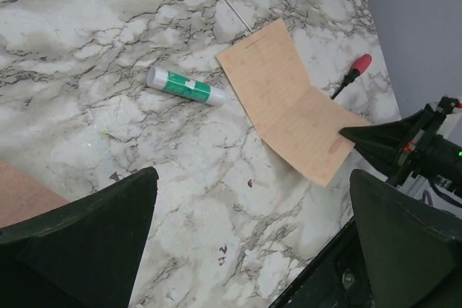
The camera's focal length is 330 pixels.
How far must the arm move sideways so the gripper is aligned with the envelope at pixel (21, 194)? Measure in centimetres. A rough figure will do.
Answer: It's 16 centimetres left.
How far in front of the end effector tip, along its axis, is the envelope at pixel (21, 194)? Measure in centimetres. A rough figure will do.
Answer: About 3 centimetres, forward only.
